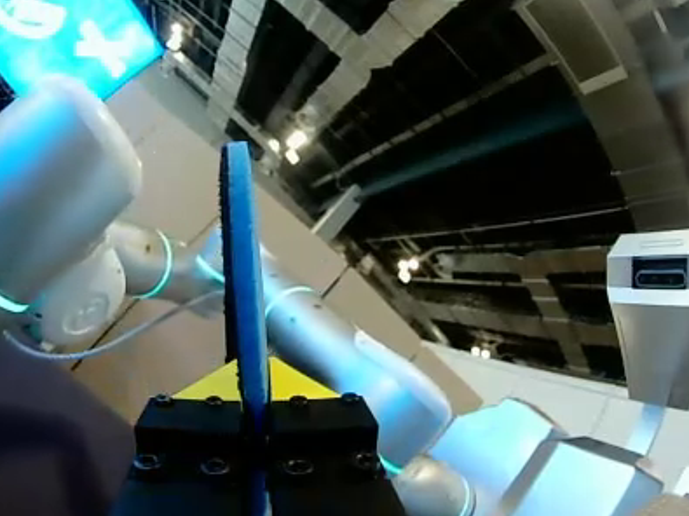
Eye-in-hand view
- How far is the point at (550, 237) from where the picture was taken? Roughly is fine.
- about 6.14m
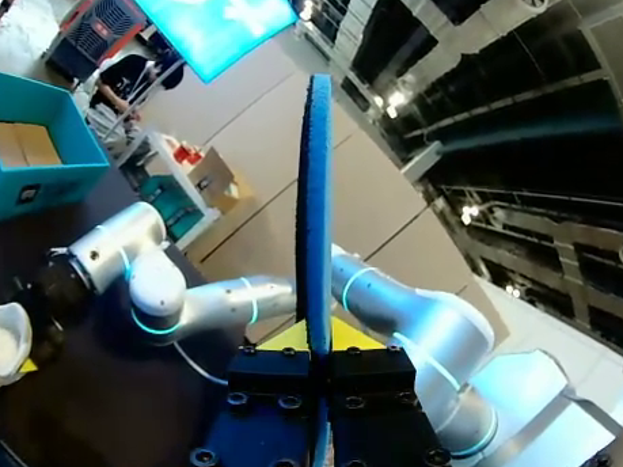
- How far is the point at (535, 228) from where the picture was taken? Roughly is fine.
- about 5.61m
